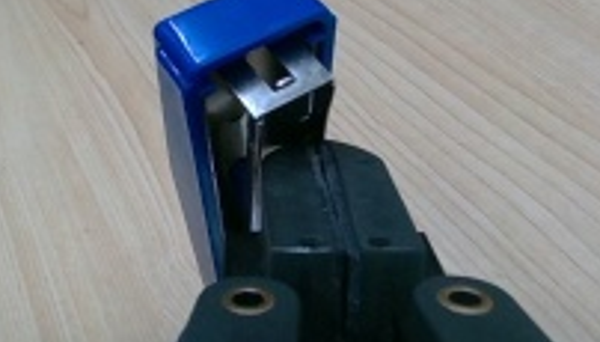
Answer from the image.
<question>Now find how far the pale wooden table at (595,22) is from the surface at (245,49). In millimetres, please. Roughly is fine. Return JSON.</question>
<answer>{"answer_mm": 248}</answer>
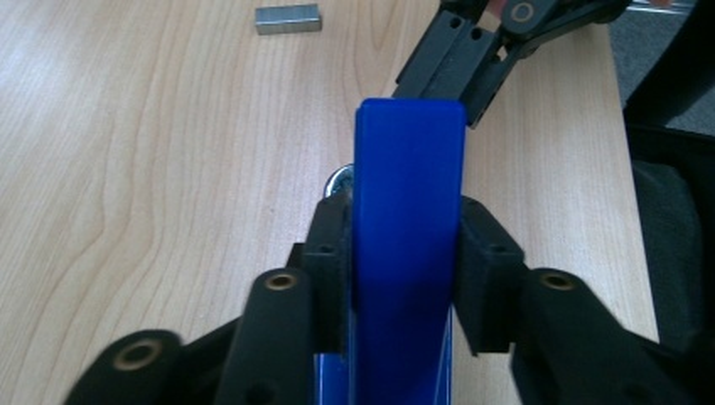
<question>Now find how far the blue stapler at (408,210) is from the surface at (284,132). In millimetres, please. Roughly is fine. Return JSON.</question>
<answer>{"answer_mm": 128}</answer>
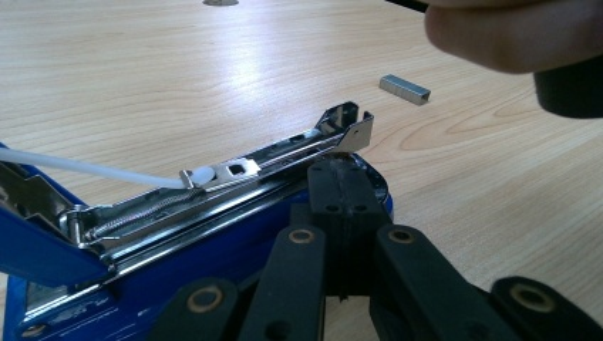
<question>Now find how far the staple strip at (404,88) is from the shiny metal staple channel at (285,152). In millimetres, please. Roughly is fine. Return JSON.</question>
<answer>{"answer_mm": 153}</answer>
